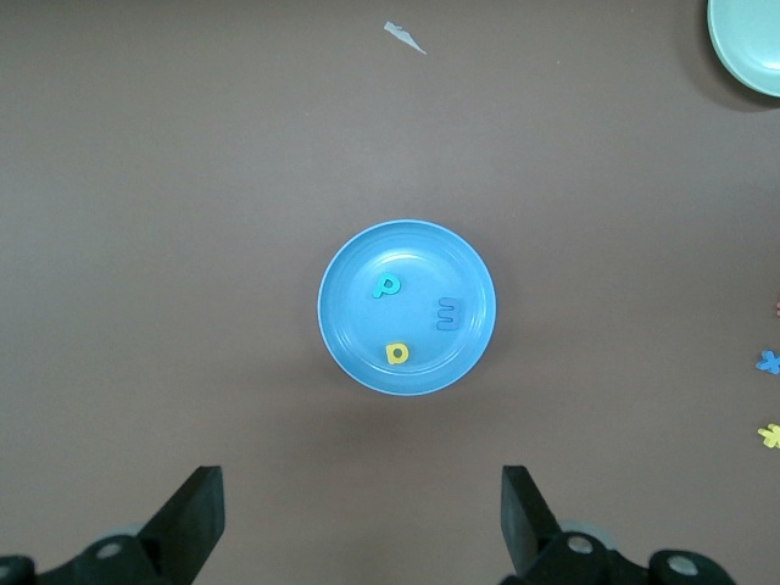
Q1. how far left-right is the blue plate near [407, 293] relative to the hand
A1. 26mm right

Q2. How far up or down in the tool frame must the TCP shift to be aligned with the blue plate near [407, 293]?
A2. 34mm up

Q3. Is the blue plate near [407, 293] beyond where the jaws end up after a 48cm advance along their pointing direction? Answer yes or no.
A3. no

